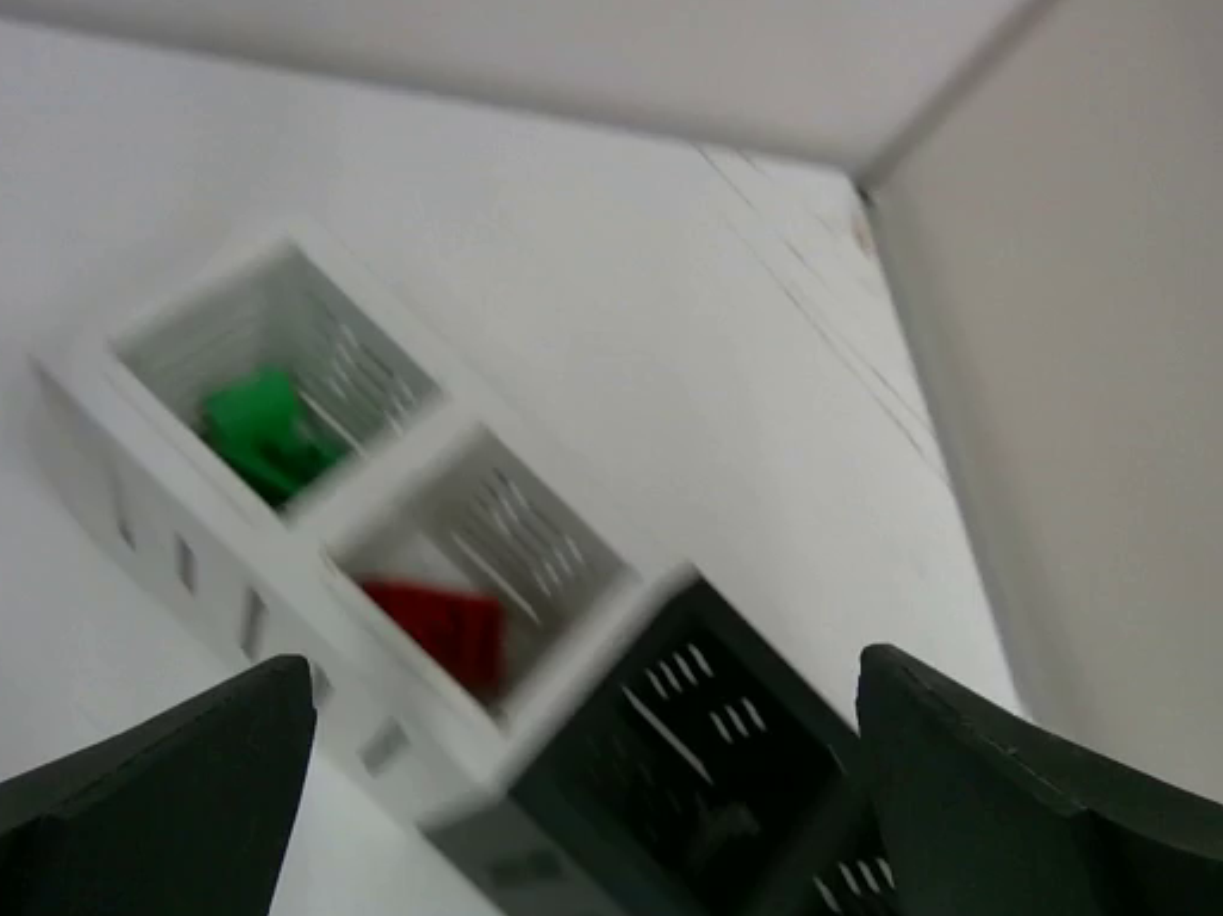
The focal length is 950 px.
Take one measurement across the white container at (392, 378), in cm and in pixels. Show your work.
Physical span ≈ 18.1 cm
Edges: (138, 321), (564, 714)
Span in pixels = √((564 - 138)² + (714 - 321)²) = 580 px
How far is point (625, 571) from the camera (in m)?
0.332
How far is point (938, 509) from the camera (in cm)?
58.6
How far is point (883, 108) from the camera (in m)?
0.627
